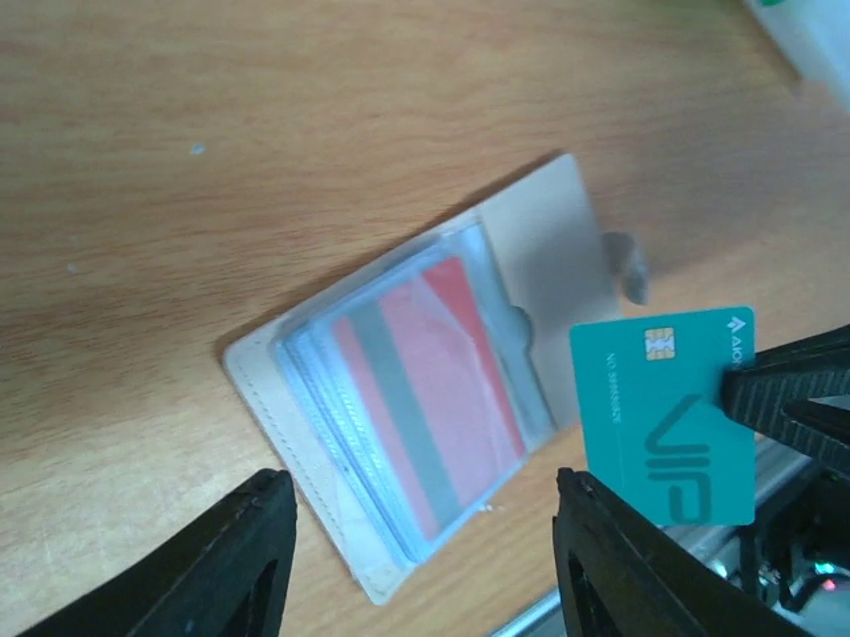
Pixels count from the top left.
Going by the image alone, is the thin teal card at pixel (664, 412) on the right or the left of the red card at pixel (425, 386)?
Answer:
Right.
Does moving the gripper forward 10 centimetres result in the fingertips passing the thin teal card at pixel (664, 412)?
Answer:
Yes.
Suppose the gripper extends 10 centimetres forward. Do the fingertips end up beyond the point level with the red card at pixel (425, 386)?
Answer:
Yes.
